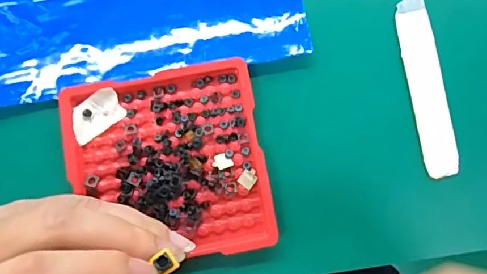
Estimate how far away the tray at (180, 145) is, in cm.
23.3
